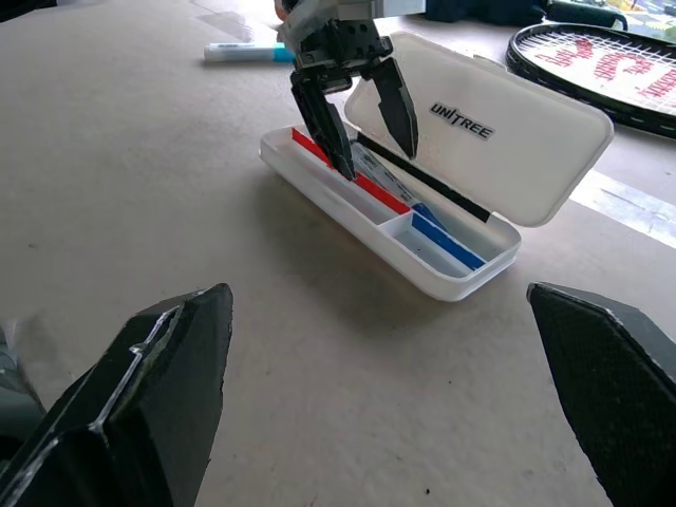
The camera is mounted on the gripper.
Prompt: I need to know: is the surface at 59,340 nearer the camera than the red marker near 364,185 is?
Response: Yes

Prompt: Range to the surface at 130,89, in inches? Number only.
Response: 15.9

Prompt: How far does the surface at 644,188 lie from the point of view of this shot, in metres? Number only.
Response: 0.336

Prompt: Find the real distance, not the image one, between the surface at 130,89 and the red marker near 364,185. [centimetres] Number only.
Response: 26.8

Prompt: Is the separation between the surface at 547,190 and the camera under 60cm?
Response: Yes

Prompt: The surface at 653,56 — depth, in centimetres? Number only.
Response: 51.4

